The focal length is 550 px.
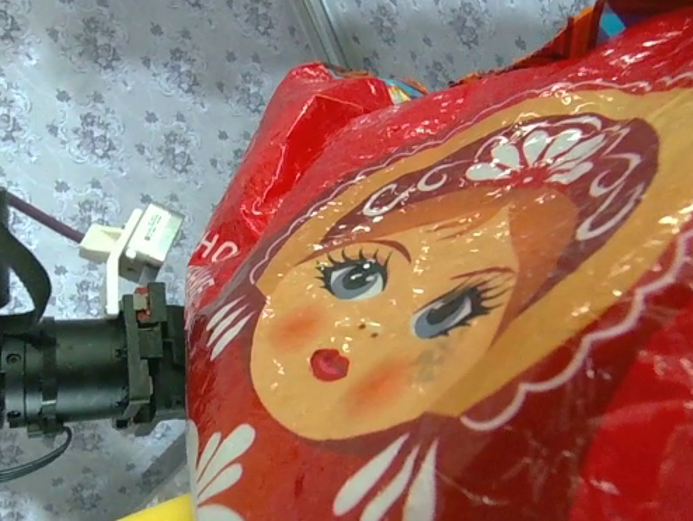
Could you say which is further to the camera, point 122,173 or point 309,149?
point 122,173

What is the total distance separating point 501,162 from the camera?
0.085m

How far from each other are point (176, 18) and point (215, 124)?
11.5cm

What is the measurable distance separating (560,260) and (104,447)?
71.7 cm

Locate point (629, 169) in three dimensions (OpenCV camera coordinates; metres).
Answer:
(0.034, -0.011, 0.066)

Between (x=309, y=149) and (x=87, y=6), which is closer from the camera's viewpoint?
(x=309, y=149)

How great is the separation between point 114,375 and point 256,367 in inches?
9.68

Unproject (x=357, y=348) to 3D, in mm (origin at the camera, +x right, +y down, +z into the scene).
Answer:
(1, 11, 69)

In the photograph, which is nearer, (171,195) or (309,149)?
(309,149)

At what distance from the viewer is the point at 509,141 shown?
0.292 feet

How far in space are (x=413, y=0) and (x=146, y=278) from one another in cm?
41.4

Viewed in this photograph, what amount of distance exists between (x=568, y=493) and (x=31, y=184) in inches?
23.16

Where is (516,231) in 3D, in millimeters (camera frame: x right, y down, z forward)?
(22, -4, 70)

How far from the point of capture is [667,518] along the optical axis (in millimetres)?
44

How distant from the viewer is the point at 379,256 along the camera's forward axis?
0.270 ft

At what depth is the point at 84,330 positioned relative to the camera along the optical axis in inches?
11.53

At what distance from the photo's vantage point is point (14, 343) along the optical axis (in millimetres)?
273

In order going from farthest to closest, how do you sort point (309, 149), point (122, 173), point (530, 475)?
point (122, 173), point (309, 149), point (530, 475)

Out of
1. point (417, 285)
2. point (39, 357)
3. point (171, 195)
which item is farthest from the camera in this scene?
point (171, 195)

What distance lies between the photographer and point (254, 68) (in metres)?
0.647

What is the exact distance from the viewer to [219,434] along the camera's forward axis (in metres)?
0.070

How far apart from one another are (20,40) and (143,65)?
112 mm

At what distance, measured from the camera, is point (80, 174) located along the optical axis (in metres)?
0.555
